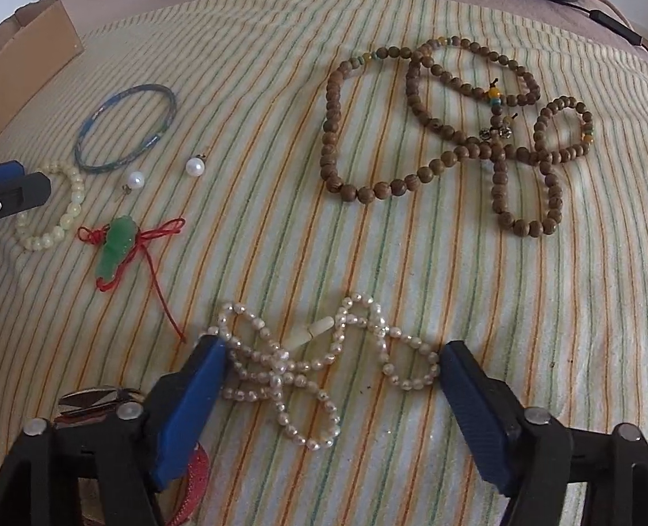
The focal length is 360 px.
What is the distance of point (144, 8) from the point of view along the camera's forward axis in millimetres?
257

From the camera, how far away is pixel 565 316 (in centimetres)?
11.1

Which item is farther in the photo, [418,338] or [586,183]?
[586,183]

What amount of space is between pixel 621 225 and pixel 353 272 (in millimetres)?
133

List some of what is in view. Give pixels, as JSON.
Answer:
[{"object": "tangled pearl necklace", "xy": [321, 365]}]

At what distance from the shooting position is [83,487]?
0.09m

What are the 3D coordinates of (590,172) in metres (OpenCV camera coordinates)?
(0.135, -0.044, 0.137)

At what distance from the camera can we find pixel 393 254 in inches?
4.97

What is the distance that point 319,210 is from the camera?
0.445 ft

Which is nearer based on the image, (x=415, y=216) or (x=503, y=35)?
(x=415, y=216)

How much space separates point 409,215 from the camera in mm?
132

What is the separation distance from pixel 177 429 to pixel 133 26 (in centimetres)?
33.3

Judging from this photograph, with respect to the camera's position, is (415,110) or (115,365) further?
(415,110)

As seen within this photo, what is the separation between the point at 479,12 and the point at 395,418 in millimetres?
279

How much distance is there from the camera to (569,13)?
224 mm

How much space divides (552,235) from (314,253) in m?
0.10

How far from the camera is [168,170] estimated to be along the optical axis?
15.1 centimetres

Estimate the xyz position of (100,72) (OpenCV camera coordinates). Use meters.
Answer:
(-0.173, -0.145, 0.204)
